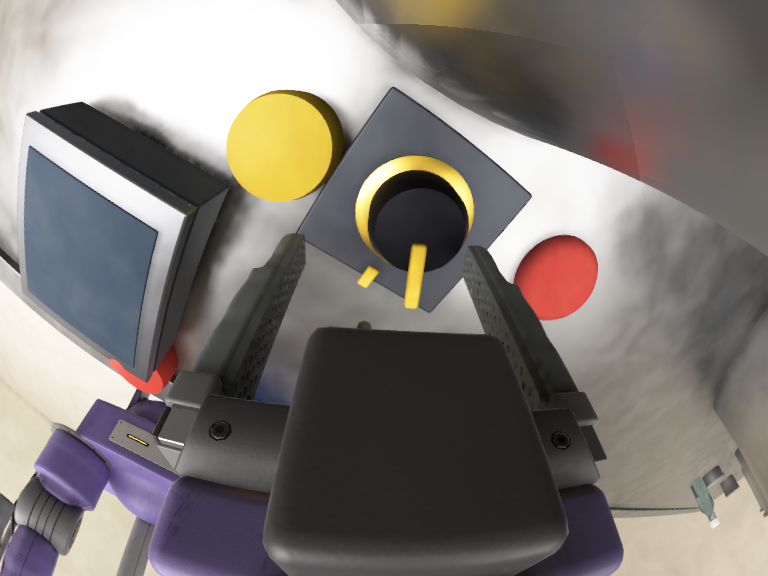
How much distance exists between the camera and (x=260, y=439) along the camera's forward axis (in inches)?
2.15

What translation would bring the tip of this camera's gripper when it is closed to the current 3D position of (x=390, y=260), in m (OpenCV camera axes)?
(0.003, 0.002, 0.014)

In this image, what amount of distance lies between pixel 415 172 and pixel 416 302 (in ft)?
0.238

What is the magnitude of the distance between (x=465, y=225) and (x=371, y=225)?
0.050 meters

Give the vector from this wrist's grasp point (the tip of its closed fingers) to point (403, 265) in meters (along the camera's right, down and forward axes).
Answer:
(0.010, 0.005, 0.015)

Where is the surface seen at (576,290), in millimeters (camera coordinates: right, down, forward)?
(160, 2, 249)

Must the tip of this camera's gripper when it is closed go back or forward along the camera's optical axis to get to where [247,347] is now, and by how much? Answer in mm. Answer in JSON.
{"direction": "back", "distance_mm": 78}

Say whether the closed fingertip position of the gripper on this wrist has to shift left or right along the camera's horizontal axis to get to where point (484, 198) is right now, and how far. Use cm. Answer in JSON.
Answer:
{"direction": "right", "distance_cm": 6.1}

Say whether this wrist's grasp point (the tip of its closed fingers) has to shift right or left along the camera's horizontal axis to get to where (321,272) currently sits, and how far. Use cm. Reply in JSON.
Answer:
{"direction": "left", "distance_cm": 4.9}

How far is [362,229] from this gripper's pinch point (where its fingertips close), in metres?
0.041

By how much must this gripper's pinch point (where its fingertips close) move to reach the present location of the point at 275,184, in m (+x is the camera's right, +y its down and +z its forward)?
(-0.064, -0.043, 0.015)

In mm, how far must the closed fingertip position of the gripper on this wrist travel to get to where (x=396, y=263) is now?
16

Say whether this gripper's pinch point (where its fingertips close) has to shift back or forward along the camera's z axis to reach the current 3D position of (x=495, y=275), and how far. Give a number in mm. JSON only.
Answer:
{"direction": "back", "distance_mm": 30}

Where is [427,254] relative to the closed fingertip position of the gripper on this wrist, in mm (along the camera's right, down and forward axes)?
(22, -1, 9)

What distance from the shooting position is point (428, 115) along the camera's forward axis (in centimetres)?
17.0

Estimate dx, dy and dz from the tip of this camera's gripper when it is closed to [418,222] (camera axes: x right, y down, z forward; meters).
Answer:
(0.017, -0.016, 0.000)

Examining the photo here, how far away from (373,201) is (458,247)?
5.2cm

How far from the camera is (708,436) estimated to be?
1.621ft

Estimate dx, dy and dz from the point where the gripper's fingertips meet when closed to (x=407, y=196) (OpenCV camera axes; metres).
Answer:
(0.011, -0.028, -0.005)

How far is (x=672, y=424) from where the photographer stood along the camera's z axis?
42.1 centimetres
